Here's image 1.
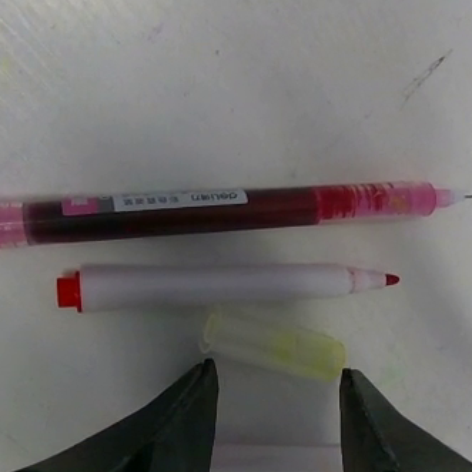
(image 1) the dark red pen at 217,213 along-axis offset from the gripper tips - 21 mm.
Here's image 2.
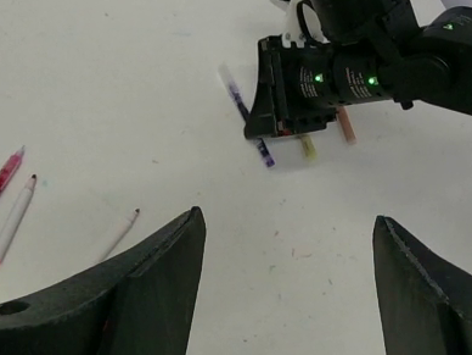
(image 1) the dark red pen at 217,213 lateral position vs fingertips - 14 mm left.
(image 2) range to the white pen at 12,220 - 406 mm.
